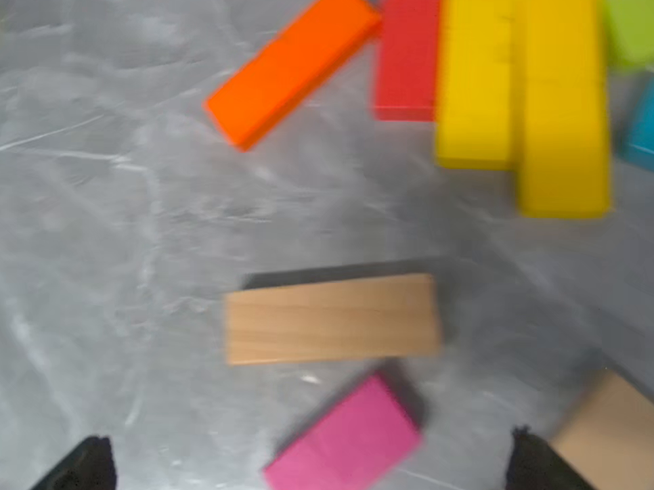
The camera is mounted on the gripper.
Give an estimate of the overall length of the plain wood block. Give it in cm.
Judging from the image, the plain wood block is about 8.8 centimetres long.
From the camera, how far is the plain wood block (cm)?
In camera coordinates, the plain wood block has a depth of 19.0 centimetres.
